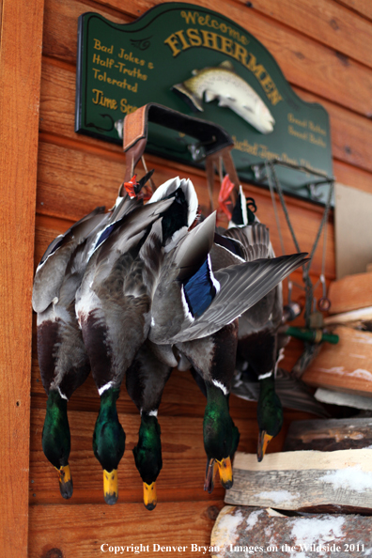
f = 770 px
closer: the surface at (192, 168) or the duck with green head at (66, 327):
the duck with green head at (66, 327)
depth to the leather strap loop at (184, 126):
4.8 ft
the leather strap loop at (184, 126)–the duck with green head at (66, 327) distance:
1.5 ft
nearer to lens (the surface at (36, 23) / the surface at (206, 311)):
the surface at (206, 311)
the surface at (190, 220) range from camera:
4.1 ft
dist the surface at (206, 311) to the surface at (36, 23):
2.1 ft
